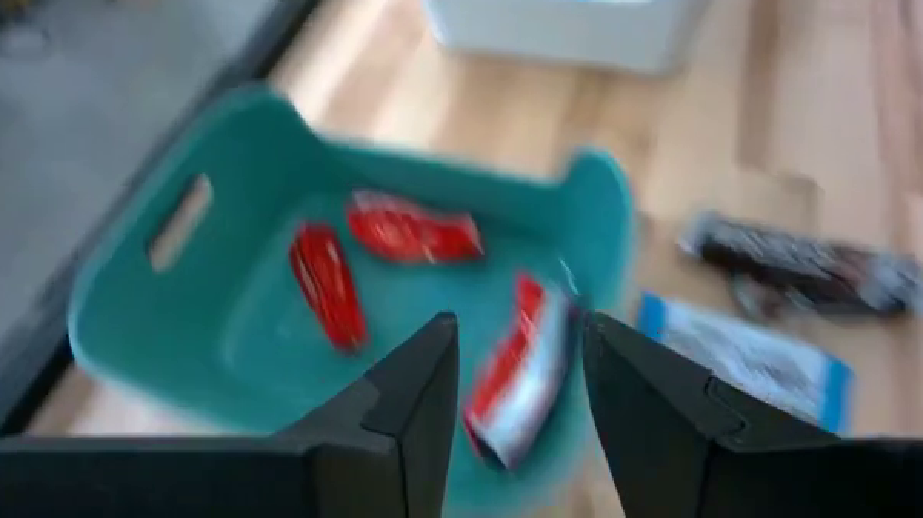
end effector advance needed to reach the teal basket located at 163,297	10.9 cm
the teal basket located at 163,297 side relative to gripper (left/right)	left
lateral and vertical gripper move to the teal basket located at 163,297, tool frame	left: 15.5 cm, down: 4.5 cm
